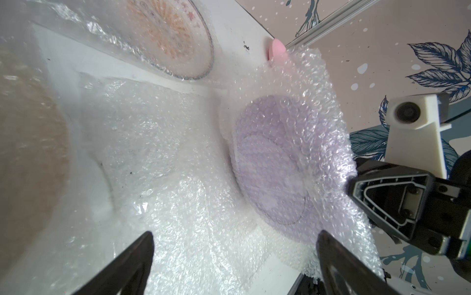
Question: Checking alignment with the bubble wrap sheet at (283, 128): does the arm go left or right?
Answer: right

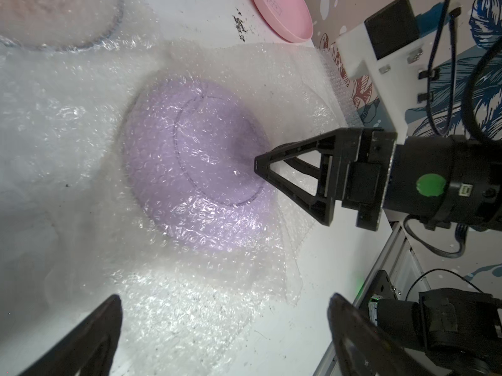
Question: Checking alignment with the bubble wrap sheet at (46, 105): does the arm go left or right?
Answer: left

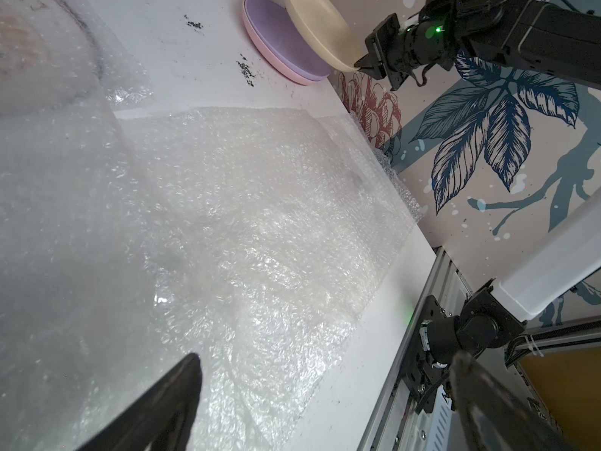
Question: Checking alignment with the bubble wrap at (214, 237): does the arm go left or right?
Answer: left

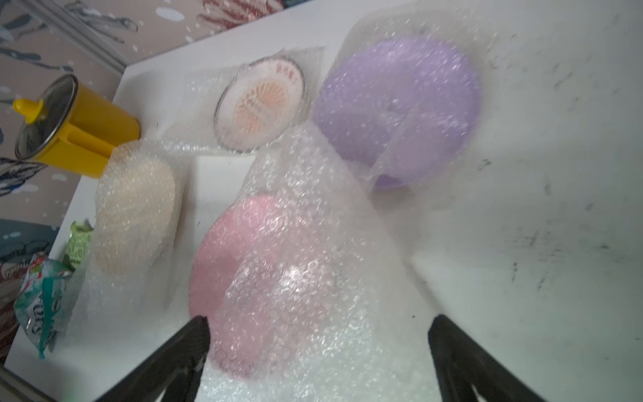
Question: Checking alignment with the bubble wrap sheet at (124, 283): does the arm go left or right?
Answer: left

